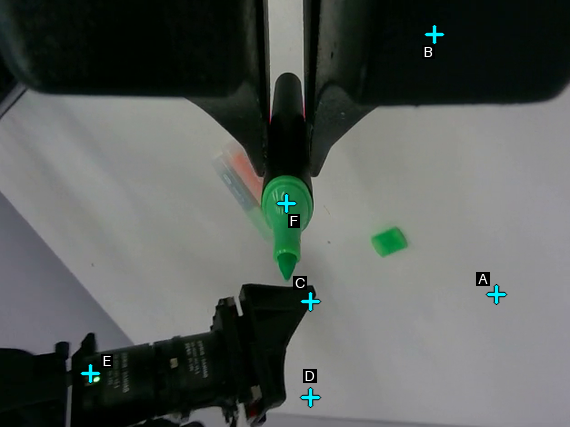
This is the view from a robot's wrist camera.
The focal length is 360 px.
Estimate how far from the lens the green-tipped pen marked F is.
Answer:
~11.0 centimeters.
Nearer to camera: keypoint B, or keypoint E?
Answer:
Keypoint B.
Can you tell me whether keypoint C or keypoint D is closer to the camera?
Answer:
Keypoint C.
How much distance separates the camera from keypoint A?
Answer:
~38.4 centimeters.
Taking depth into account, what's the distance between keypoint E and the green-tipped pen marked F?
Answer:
~22.7 centimeters.
